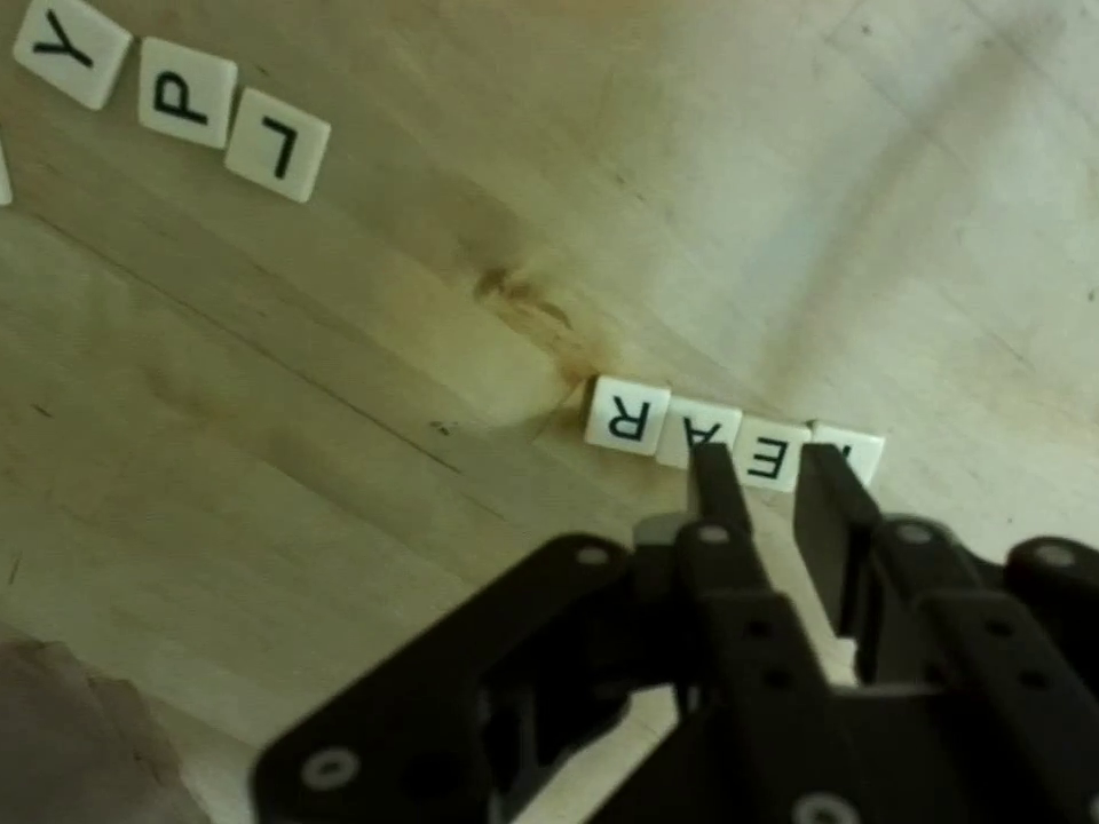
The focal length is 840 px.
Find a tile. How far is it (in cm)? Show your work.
Pixel: (281, 135)
Edge pixels: (259, 183), (293, 107)
Span in the image = √((293 - 259)² + (183 - 107)²) = 83 px
Physical span ≈ 1.9 cm
Distance = focal length · physical span / span in the image = 840 · 1.9 / 83 = 19.2 cm
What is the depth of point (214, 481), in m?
0.224
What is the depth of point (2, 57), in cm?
18.0
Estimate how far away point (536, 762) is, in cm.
11.0
